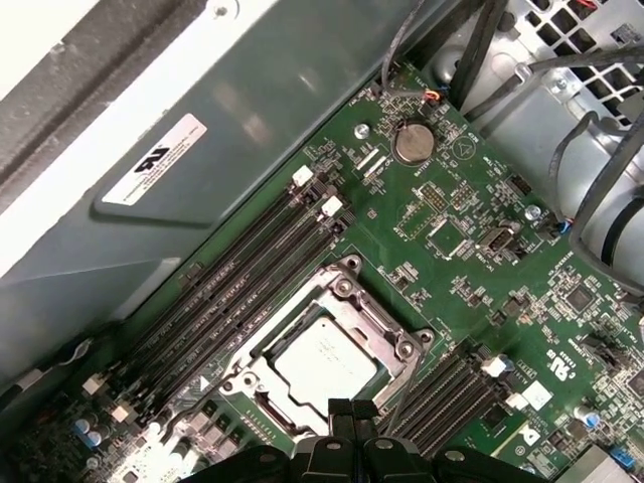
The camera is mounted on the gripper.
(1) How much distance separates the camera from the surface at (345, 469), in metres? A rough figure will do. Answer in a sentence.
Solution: The range from the camera to the surface at (345, 469) is 0.09 metres.
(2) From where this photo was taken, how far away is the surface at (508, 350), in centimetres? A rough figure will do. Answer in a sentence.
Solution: The distance from the camera to the surface at (508, 350) is 21 centimetres.
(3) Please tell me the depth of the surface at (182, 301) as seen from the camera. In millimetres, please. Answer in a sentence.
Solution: The distance from the camera to the surface at (182, 301) is 206 millimetres.
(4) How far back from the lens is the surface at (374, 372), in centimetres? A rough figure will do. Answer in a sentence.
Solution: The surface at (374, 372) appears at a camera distance of 20 centimetres.
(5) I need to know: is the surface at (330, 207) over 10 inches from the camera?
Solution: no
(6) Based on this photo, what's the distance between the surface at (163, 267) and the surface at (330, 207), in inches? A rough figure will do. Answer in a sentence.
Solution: A string stretched from the surface at (163, 267) to the surface at (330, 207) would measure 4 inches.
